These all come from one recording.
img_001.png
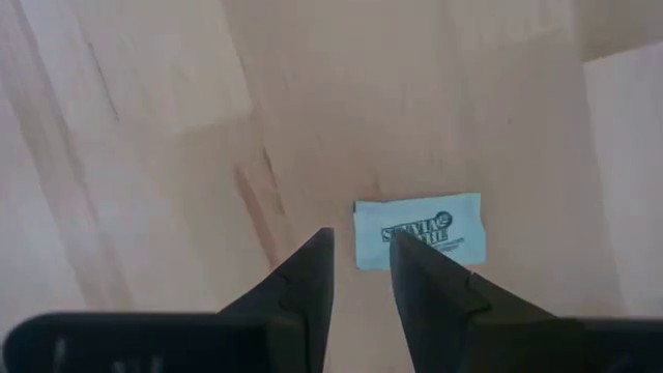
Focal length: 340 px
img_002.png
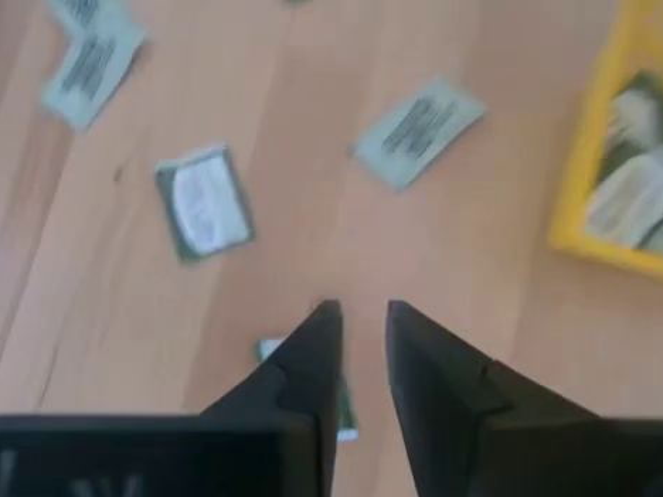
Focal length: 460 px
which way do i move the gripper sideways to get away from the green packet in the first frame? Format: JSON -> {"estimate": "left"}
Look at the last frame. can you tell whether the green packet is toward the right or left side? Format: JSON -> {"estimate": "left"}
